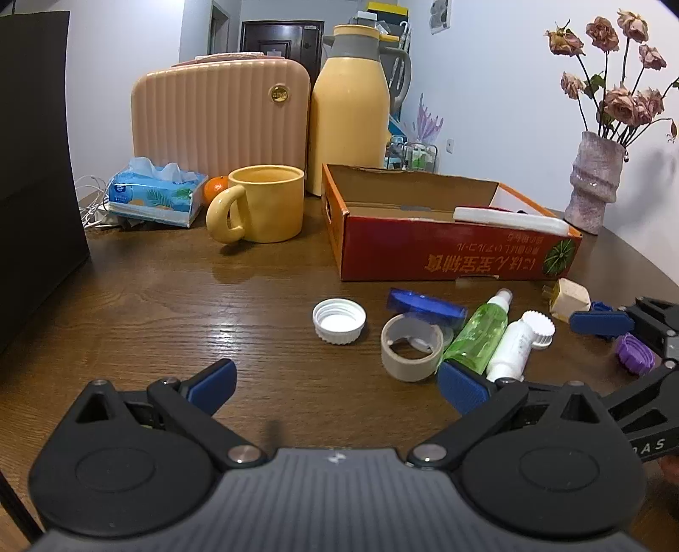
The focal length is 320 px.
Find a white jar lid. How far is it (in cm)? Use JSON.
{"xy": [338, 319], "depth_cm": 24.6}
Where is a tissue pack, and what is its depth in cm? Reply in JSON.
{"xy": [166, 194], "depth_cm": 36.5}
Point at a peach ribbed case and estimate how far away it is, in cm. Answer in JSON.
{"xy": [213, 119], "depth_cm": 42.1}
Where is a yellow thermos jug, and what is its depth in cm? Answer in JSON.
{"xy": [352, 104], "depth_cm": 44.5}
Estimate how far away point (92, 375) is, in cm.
18.2
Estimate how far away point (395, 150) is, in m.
2.143
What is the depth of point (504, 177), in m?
1.263
